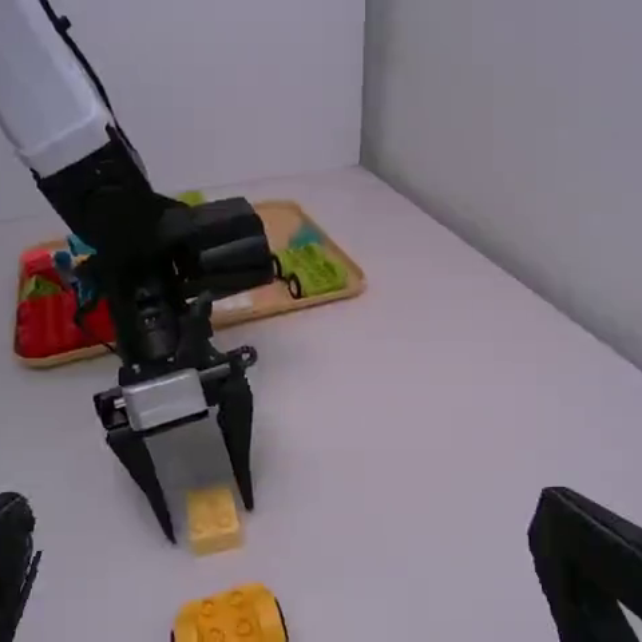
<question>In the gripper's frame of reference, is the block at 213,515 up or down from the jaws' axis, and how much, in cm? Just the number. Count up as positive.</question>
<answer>-18.7</answer>
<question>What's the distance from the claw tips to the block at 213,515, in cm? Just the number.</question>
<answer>26.6</answer>
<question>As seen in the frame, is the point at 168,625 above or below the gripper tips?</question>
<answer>below</answer>
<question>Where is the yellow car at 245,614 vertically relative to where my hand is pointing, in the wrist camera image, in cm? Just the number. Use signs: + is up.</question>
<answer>-19.4</answer>
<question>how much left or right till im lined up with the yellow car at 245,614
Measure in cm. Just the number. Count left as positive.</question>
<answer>2.1</answer>
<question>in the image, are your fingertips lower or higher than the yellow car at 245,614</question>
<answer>higher</answer>
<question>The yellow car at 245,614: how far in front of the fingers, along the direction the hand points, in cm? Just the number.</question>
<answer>11.8</answer>
